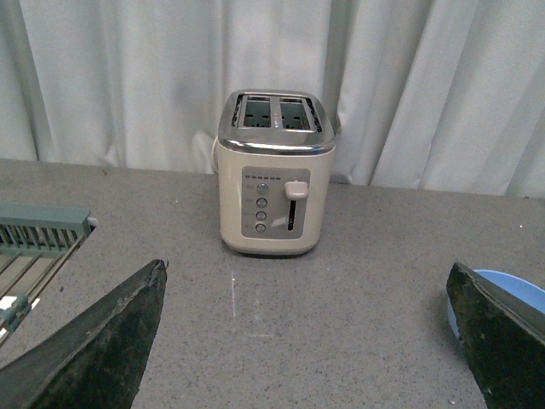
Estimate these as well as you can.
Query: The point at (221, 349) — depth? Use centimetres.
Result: Looks like 36.8 cm.
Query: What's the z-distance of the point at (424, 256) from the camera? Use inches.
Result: The camera is 20.7 in from the point at (424, 256).
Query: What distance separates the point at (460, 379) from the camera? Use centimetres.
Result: It's 35.5 cm away.
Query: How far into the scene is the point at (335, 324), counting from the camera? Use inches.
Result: About 16.0 in.
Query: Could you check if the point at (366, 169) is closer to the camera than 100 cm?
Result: yep
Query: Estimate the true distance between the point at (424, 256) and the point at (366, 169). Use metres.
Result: approx 0.233 m
